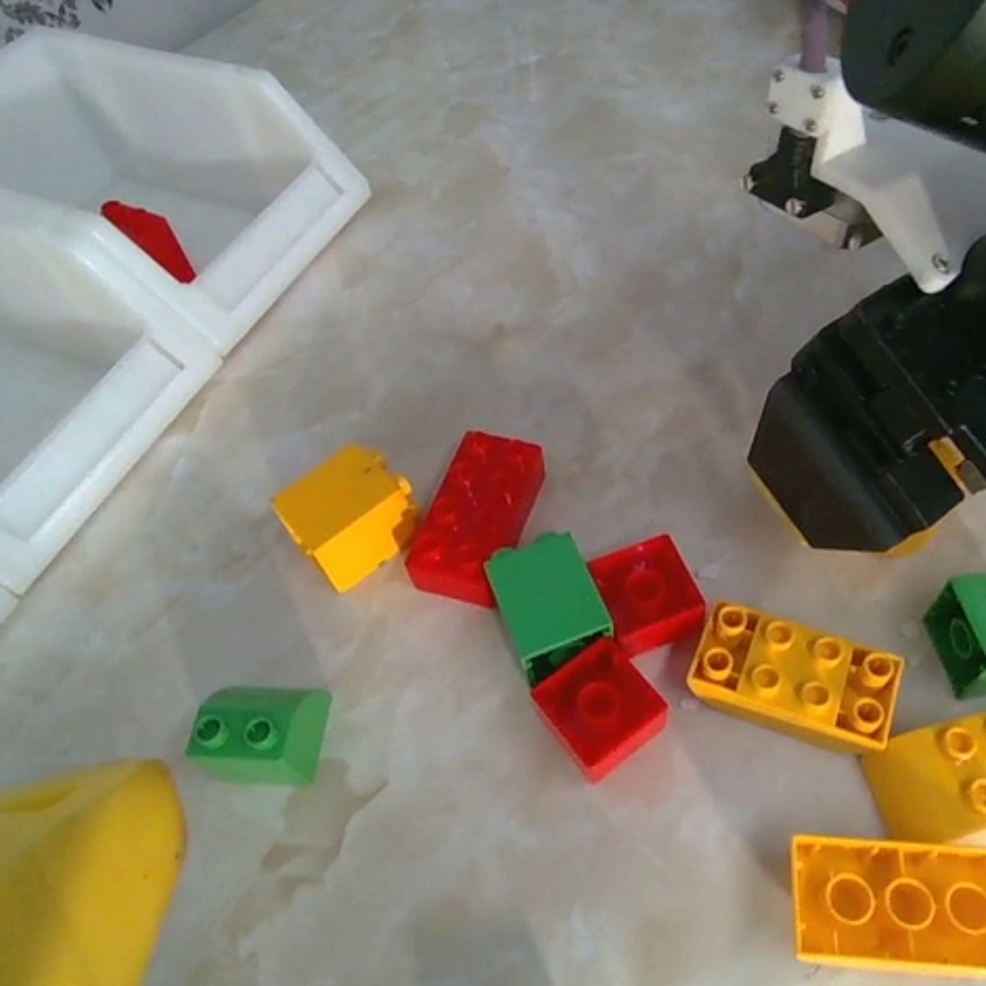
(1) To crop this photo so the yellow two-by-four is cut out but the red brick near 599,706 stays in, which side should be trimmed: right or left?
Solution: right
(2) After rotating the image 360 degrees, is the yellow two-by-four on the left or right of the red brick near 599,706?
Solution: right
